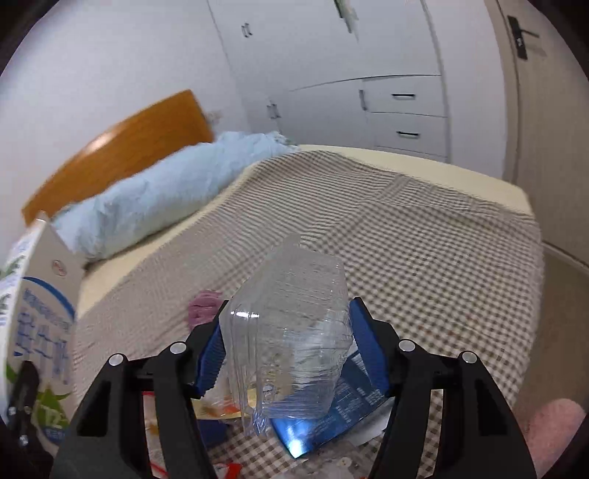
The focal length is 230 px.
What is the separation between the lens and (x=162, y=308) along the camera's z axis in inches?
15.40

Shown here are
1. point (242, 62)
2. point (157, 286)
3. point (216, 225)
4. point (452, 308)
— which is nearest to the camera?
point (452, 308)

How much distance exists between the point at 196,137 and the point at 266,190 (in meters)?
1.306

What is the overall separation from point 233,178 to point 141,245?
1.325 feet

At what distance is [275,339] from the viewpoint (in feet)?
0.307

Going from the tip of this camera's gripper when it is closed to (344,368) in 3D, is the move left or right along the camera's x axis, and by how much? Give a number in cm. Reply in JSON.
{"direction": "right", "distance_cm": 4.5}

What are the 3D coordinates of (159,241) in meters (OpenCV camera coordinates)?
(-0.432, -0.010, 0.645)

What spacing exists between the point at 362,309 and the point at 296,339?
0.037m

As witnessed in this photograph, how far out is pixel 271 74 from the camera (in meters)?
1.304

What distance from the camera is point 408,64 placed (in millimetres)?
678

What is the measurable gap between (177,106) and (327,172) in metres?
1.505

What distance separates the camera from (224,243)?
50.9 cm

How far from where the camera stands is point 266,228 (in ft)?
1.644

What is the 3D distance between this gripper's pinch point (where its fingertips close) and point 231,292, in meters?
0.275

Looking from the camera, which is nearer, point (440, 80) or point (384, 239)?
point (384, 239)

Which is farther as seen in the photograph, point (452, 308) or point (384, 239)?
point (384, 239)

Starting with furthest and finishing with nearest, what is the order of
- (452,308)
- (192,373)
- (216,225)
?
(216,225)
(452,308)
(192,373)

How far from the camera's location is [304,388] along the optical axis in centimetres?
10.0

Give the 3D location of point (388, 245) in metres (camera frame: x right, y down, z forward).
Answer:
(0.162, 0.002, 0.362)

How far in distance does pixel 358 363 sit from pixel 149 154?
180.7 centimetres

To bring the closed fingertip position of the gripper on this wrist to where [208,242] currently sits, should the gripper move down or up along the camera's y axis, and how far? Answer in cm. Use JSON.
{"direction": "up", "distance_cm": 4.1}

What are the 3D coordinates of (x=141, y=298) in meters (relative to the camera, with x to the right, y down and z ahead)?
(-0.358, 0.128, 0.437)

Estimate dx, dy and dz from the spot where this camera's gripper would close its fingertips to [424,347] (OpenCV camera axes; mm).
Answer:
(155, 86, 87)

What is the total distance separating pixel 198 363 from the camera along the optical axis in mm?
71

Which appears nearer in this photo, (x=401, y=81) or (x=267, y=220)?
(x=267, y=220)

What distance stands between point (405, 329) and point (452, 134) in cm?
98.5

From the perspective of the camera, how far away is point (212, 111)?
161.9cm
